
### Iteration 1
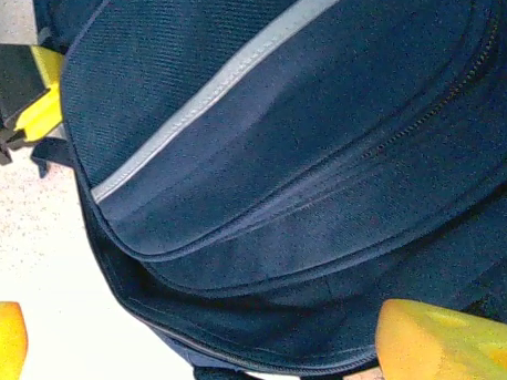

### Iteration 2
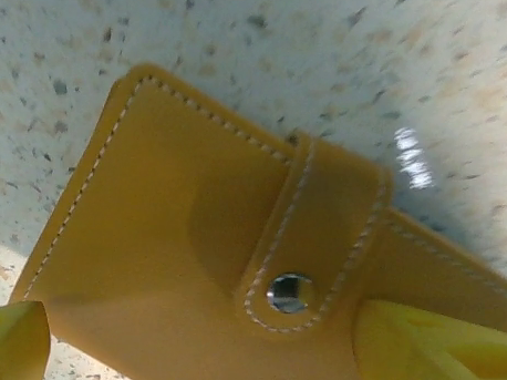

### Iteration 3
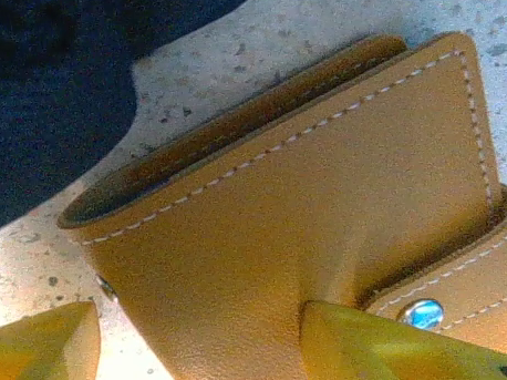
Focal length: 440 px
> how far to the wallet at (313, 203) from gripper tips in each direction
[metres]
0.021 metres to the right, 0.029 metres up and 0.002 metres forward, relative to the hand.
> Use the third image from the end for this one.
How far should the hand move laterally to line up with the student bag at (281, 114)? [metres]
0.033 metres to the right or so.
